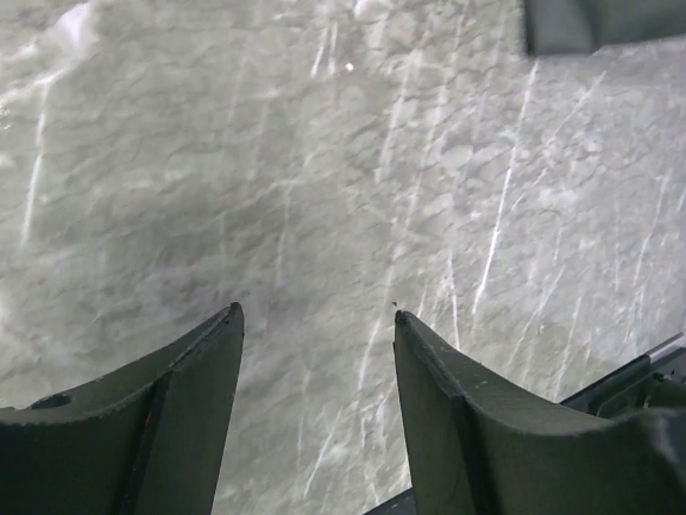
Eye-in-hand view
estimated depth of the point at (190,30) (millimeters) = 189
the point at (652,259) depth value (millimeters) = 452
nearest pick (the point at (395,428), the point at (593,262)) = point at (395,428)
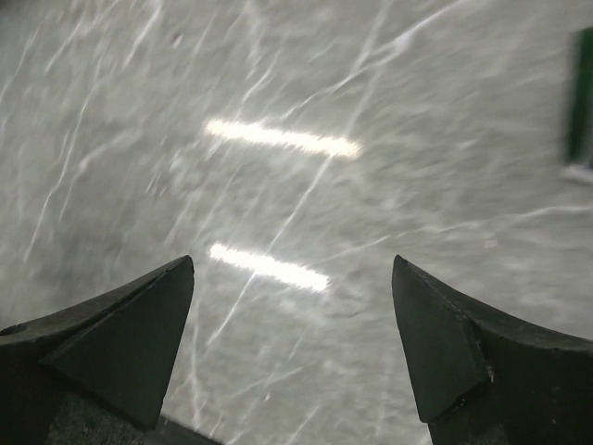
estimated depth of the point at (325,84) (millimeters) = 334
the point at (163,104) depth value (millimeters) = 392
nearest pick (the point at (309,301), the point at (119,164)) = point at (309,301)
